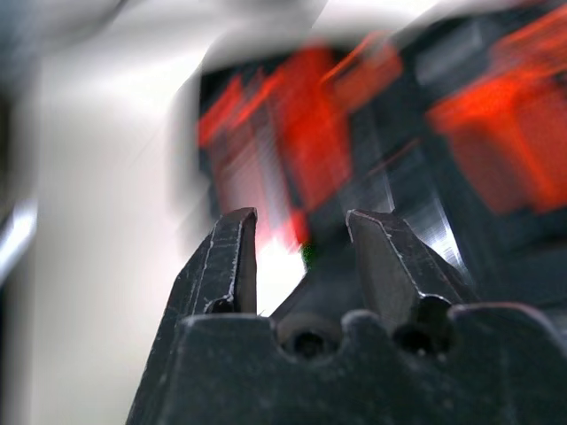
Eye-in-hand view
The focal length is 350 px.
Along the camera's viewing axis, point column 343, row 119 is 0.19 m out.
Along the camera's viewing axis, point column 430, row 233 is 0.16 m out.
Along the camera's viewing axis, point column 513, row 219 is 0.16 m out.
